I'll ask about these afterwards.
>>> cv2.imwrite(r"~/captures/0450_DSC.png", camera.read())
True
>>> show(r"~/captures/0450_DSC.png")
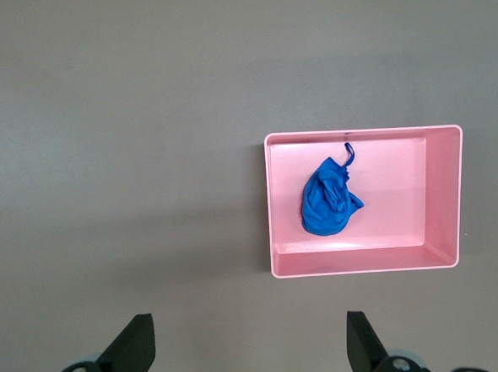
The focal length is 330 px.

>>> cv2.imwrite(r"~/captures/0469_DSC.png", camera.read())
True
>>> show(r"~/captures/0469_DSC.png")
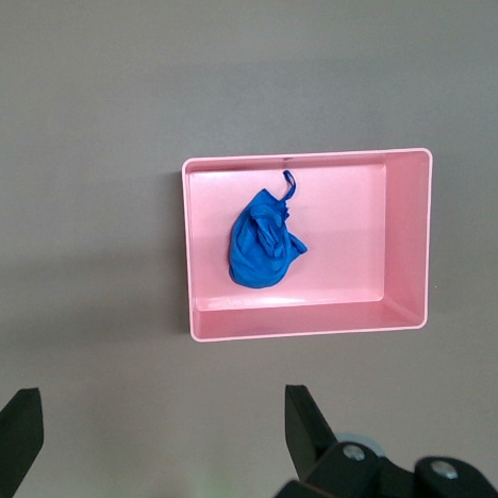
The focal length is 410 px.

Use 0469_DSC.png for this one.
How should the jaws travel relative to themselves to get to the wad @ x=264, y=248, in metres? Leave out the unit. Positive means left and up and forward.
(-0.119, 0.005, 0.423)
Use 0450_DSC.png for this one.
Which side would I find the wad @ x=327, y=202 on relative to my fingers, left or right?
right
